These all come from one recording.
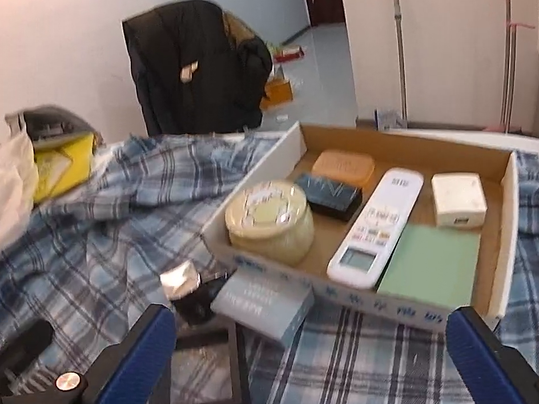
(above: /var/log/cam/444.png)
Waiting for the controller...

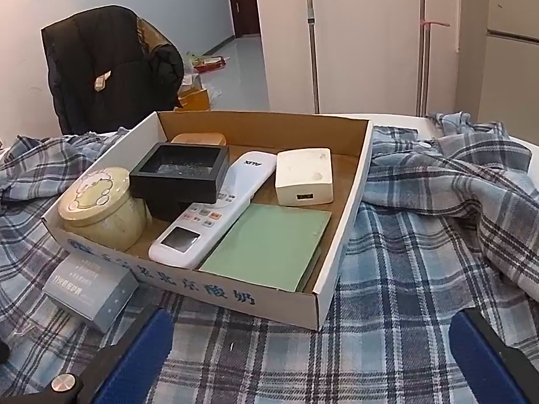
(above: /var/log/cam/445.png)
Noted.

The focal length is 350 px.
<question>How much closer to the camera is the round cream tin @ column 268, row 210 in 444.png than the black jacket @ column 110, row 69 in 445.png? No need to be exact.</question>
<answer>942 millimetres</answer>
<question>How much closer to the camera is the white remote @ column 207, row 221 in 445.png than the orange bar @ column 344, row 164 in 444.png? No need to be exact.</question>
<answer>103 millimetres</answer>
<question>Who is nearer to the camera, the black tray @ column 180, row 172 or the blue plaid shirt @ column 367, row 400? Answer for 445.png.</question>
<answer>The blue plaid shirt</answer>
